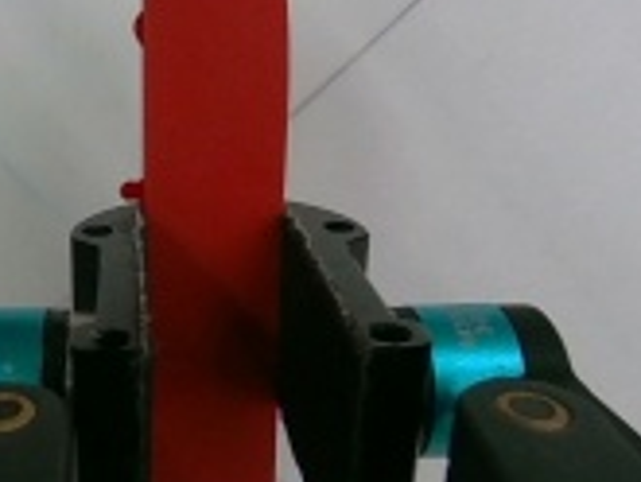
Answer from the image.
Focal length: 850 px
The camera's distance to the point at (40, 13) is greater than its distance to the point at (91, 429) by 6.8 centimeters.
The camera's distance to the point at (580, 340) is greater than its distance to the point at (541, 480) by 8.6 centimeters.
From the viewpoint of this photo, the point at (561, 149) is 15.6 centimeters away.
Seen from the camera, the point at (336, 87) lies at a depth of 14.9 centimeters.
